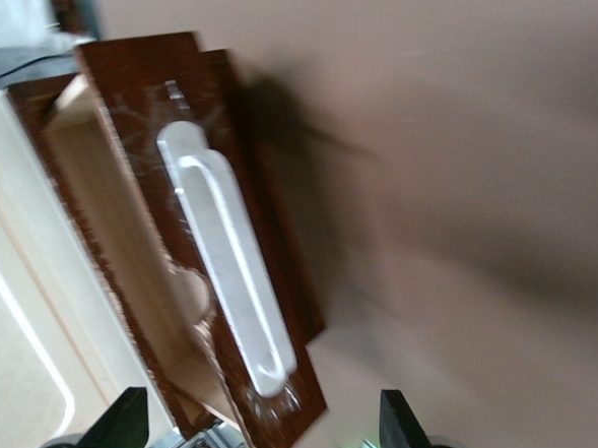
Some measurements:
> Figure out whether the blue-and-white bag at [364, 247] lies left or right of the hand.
I don't see any blue-and-white bag in this image.
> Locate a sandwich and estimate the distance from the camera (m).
This photo doesn't show any sandwich.
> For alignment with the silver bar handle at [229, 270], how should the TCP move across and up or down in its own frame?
0.028 metres to the left, 0.021 metres up
